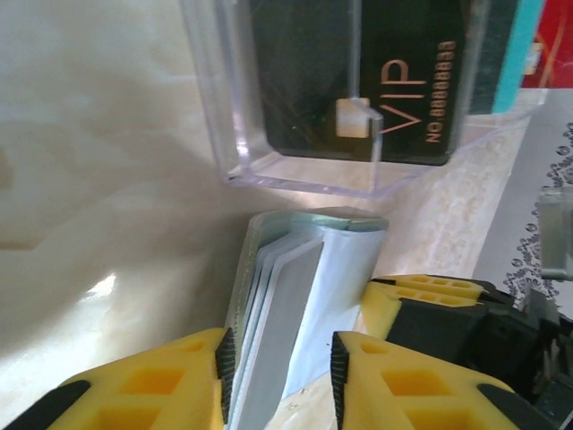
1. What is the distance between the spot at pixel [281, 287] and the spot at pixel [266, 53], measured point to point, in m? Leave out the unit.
0.075
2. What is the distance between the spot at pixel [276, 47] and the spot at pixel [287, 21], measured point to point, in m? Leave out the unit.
0.007
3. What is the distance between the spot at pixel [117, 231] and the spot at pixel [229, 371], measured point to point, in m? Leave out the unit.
0.047
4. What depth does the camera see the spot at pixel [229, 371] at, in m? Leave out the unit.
0.088
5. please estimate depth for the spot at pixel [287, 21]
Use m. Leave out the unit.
0.090
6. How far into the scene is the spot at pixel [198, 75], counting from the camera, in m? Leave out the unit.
0.097
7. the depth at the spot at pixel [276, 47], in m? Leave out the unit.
0.096
